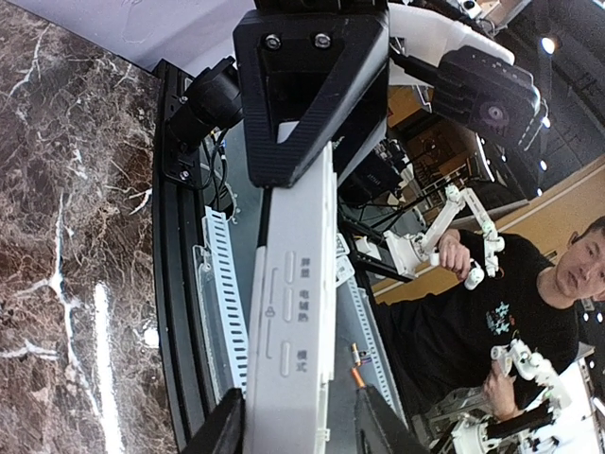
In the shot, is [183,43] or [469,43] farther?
[183,43]

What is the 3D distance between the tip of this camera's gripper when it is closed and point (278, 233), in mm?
54

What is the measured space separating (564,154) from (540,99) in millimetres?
4852

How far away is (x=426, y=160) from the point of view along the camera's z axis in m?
4.47

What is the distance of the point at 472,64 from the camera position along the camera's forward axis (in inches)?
4.51

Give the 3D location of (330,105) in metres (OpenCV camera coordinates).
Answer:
(0.012, -0.043, 0.107)

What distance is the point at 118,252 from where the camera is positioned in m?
0.31

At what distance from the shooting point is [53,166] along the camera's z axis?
284 millimetres

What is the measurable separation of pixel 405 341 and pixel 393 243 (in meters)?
0.30

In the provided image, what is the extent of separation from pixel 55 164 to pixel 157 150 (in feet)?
0.55

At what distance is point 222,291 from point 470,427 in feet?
2.81

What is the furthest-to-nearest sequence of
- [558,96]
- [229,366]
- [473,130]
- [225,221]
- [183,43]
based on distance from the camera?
[558,96], [183,43], [225,221], [229,366], [473,130]

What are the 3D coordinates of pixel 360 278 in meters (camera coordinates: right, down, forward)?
(0.159, 0.121, 0.771)

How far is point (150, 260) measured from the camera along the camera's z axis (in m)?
0.34

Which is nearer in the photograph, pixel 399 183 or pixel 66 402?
pixel 66 402

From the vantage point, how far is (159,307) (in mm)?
323

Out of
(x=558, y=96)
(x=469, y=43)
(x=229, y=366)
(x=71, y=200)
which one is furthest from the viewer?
(x=558, y=96)

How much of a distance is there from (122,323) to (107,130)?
255mm

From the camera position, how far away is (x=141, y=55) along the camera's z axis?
531mm

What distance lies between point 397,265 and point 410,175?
3.80m

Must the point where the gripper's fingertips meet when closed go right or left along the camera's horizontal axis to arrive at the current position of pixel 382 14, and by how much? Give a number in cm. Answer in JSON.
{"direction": "right", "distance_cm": 3.4}

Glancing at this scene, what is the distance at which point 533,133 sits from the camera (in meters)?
0.12

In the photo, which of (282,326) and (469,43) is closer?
(282,326)

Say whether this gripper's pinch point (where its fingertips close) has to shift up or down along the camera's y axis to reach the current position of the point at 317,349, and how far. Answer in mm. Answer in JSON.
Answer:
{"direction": "up", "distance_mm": 20}

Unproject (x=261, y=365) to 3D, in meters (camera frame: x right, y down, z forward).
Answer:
(-0.009, 0.039, 0.086)

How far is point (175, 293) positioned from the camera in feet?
1.14

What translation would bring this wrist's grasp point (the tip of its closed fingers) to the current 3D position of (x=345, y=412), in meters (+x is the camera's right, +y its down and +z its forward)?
(0.080, 0.245, 0.373)
